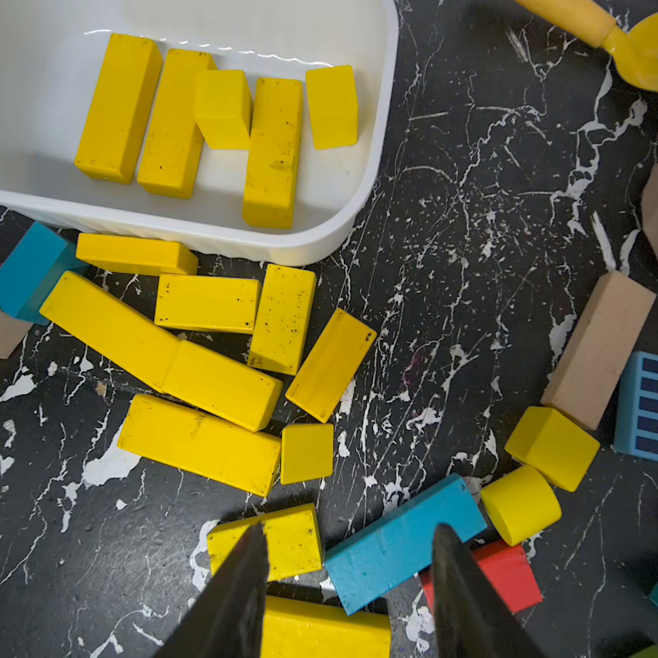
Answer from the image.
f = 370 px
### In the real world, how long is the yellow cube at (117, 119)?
About 9.2 cm

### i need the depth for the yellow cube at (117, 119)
About 23.4 cm

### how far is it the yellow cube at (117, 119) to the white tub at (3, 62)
About 5.9 cm

